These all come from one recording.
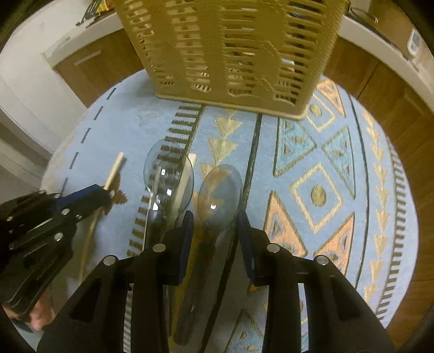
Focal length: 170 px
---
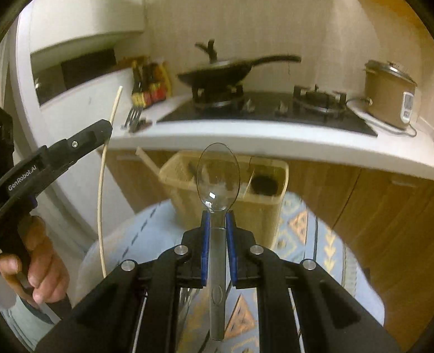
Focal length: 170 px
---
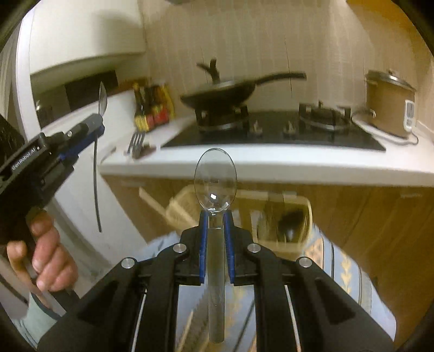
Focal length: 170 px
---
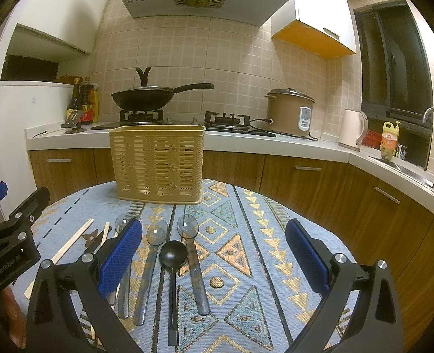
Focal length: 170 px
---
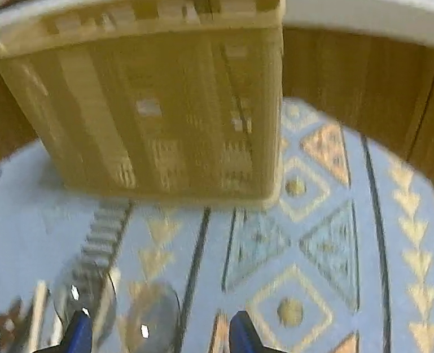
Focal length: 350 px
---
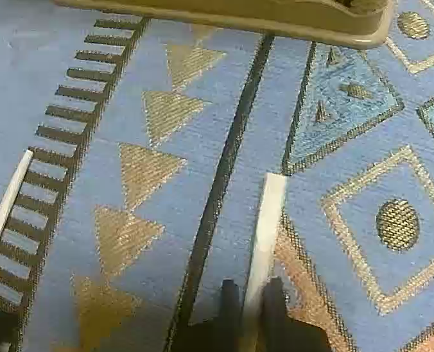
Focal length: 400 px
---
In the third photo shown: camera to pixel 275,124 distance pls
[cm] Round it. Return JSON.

{"result_cm": 54}

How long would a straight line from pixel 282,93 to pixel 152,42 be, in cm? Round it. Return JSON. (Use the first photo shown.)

{"result_cm": 13}

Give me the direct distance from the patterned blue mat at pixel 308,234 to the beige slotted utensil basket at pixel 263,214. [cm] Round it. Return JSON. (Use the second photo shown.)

{"result_cm": 15}

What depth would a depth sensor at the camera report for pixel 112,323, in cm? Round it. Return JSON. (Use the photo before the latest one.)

{"result_cm": 20}

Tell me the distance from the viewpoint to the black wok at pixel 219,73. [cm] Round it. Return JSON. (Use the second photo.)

{"result_cm": 50}

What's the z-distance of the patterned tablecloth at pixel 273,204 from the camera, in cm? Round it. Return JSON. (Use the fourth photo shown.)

{"result_cm": 35}

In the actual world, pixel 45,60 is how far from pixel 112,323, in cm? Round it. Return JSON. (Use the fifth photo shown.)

{"result_cm": 17}

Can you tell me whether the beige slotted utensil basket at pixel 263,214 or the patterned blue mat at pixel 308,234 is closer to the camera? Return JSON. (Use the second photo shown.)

{"result": "beige slotted utensil basket"}

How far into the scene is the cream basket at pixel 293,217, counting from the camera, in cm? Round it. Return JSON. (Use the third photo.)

{"result_cm": 18}

